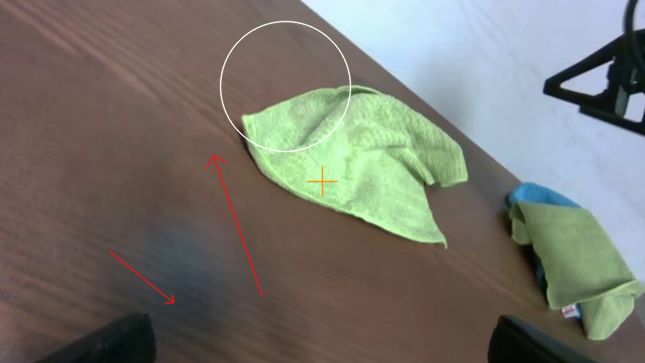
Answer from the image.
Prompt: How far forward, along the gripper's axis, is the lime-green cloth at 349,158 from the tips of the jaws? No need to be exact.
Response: ~32 centimeters

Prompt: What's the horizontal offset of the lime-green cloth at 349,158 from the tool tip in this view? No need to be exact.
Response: right: 3 centimeters

